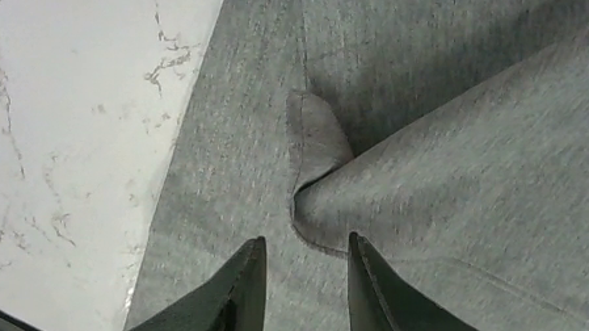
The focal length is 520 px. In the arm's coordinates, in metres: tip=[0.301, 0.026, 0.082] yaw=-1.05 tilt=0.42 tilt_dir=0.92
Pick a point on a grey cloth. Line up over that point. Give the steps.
Grey cloth: pixel (465, 72)
Spot straight below the gripper: (324, 189)
Gap right in the image ≈ 0.045 m
Gap up in the image ≈ 0.035 m
Image right, in the arm's axes = (cos(yaw), sin(yaw)) = (cos(-1.05), sin(-1.05)) = (0.498, -0.867)
Image up, in the arm's axes = (-sin(yaw), cos(yaw)) = (0.867, 0.498)
Move = gap right × image right + gap up × image up = 0.045 × (0.498, -0.867) + 0.035 × (0.867, 0.498) = (0.053, -0.022) m
Target = tip + move = (0.301, 0.026) + (0.053, -0.022) = (0.354, 0.004) m
Length of the move = √(0.053² + (-0.022)²) = 0.057 m
Already lined up (within 0.02 m)? 0.057 ≥ 0.02, so no
